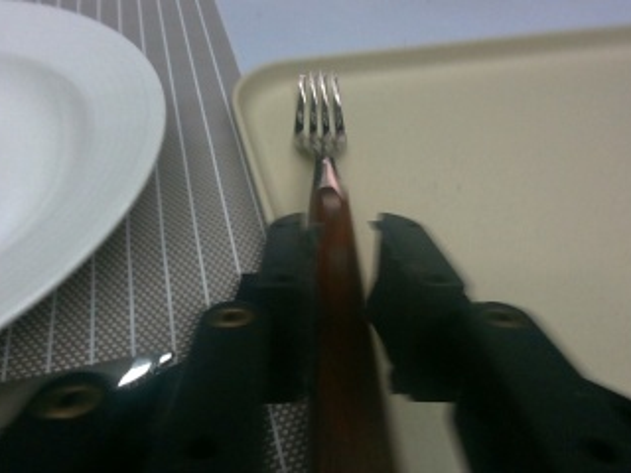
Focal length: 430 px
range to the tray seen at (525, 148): 211 mm.
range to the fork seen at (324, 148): 189 mm.
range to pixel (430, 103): 227 mm.
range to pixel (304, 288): 79 mm.
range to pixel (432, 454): 124 mm.
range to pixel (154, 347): 137 mm.
